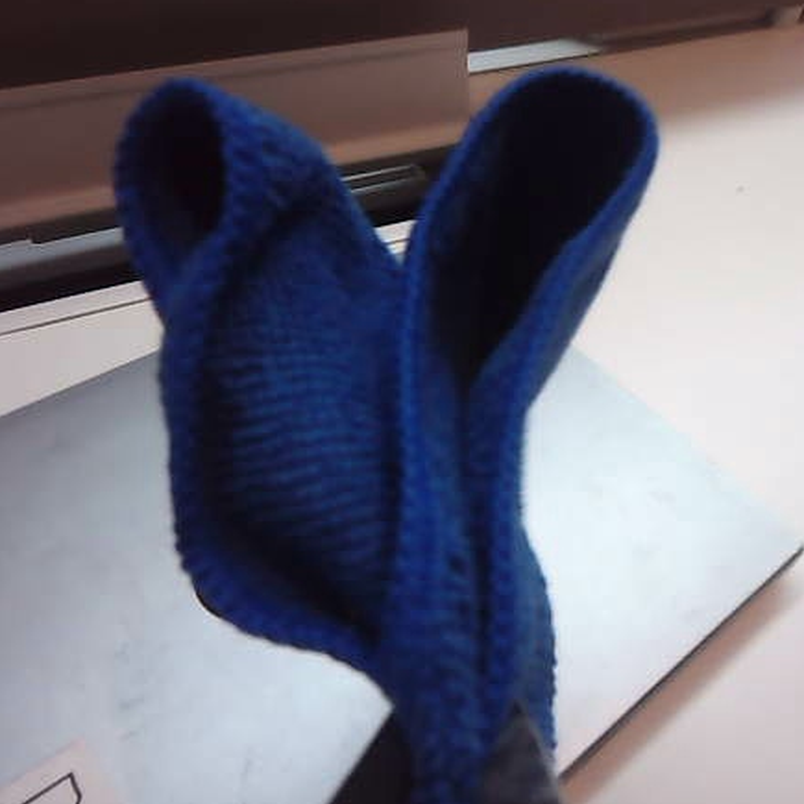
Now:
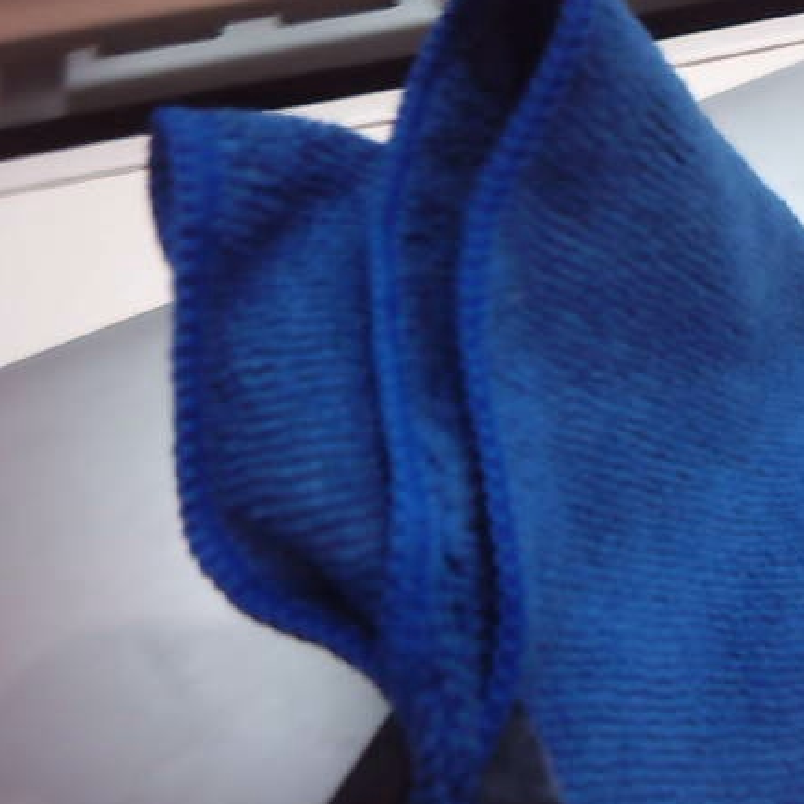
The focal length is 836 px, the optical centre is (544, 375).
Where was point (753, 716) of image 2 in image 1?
hidden
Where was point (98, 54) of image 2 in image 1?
out of view
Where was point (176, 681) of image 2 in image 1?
out of view
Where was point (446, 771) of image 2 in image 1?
on the gripper
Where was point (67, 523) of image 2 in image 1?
out of view
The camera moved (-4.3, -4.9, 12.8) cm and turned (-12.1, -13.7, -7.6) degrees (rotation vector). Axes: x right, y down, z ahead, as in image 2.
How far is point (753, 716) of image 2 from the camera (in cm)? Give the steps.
Same point in image 1: hidden, so can't triangulate
Estimated depth ≈ 13.1 cm
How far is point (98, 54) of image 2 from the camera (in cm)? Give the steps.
Same point in image 1: out of view, so can't triangulate
Estimated depth ≈ 31.0 cm
